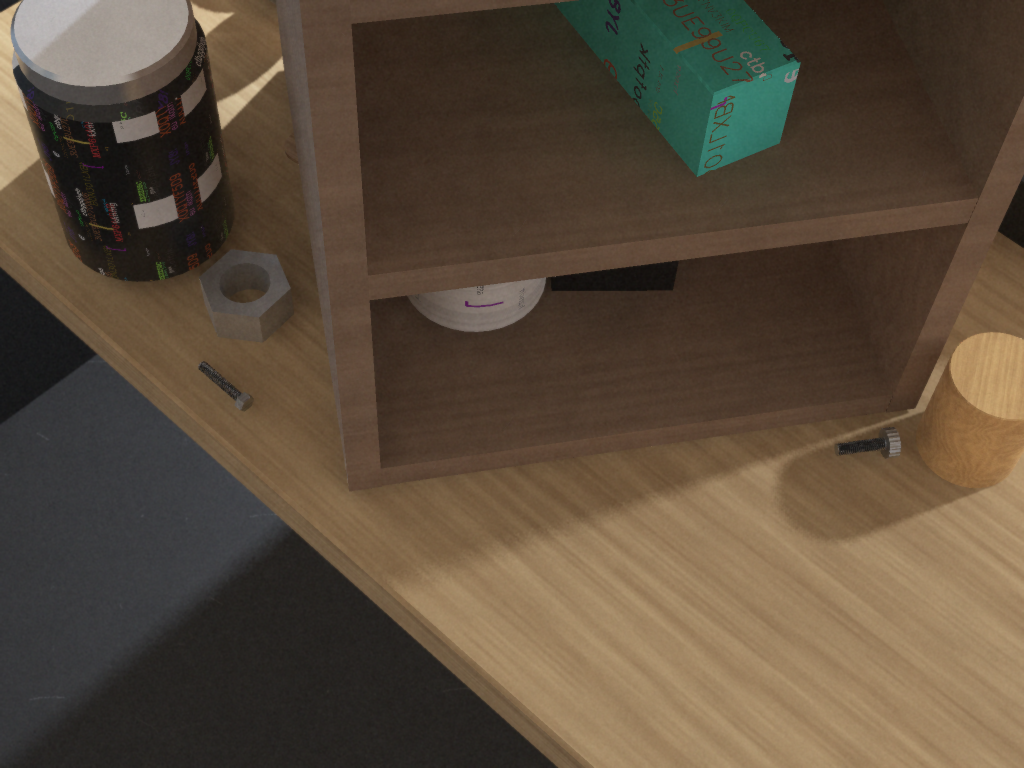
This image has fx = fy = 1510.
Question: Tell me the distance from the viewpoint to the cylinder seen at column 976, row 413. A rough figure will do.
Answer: 65 centimetres.

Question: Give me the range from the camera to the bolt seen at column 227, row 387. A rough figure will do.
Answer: 70 centimetres.

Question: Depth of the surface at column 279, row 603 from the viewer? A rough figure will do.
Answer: 141 centimetres.

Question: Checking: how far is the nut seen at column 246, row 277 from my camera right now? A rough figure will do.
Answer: 74 centimetres.

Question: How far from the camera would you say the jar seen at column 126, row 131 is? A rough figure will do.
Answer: 65 centimetres.

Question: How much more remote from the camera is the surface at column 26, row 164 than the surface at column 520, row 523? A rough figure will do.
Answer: 11 centimetres.

